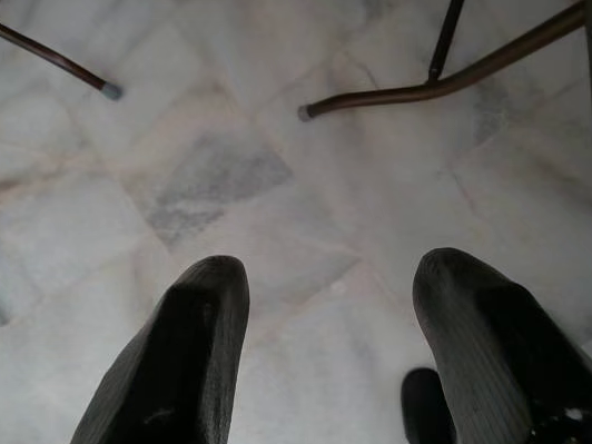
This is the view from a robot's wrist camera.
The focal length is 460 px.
Compared with the point at (375, 256), is the point at (332, 49) farther from the camera? (Y/N) Answer: Y
Assess if the point at (312, 91) is at a larger distance from the camera than the point at (259, 365). (Y/N) Answer: Y
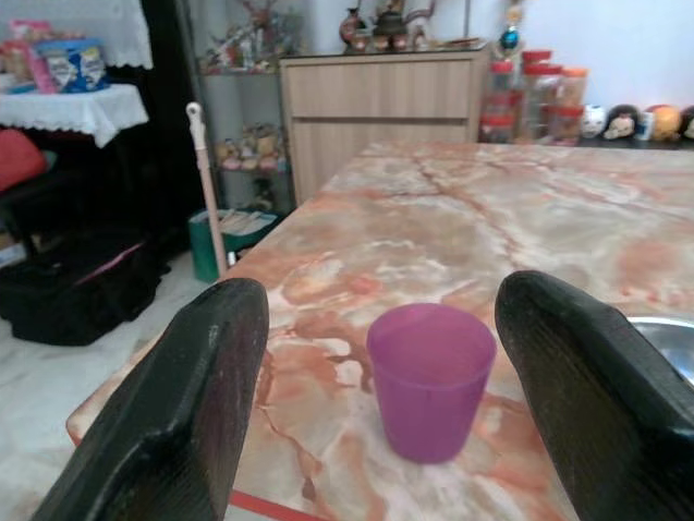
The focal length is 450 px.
Compared with the point at (108, 382), is the point at (577, 351) farther from the camera? (Y/N) Answer: N
Assess if the point at (351, 242) is at a larger distance from the camera than the point at (399, 283). (Y/N) Answer: Y
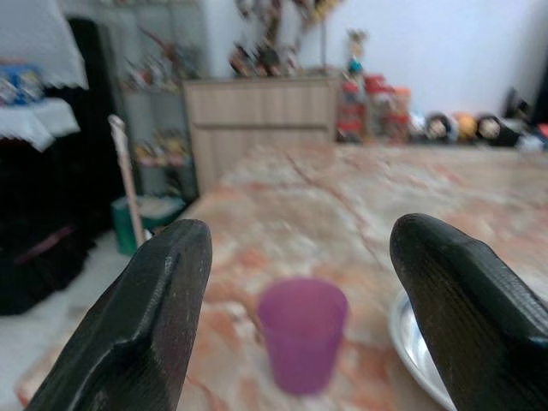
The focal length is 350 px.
Compared with the point at (207, 360), is the point at (365, 191) farther from the camera? (Y/N) Answer: Y
Assess if the point at (377, 174) is at a larger distance from the camera than the point at (329, 368). (Y/N) Answer: Y
